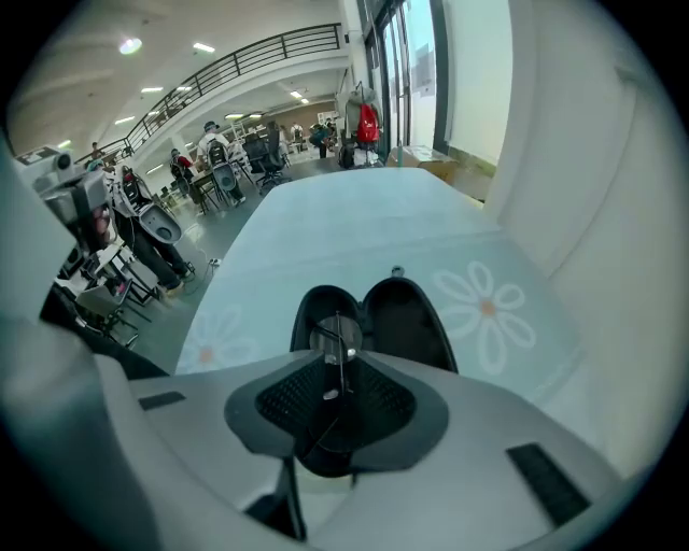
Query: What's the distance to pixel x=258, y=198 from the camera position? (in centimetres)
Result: 260.3 cm.
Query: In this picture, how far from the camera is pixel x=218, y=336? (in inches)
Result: 7.3 in.
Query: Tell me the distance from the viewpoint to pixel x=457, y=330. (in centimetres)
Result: 15.5 cm.
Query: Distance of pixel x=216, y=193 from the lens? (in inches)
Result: 108.9 in.
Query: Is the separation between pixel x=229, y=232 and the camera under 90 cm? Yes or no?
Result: No.
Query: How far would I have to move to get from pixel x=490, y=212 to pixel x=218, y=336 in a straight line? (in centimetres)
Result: 89.1 cm.
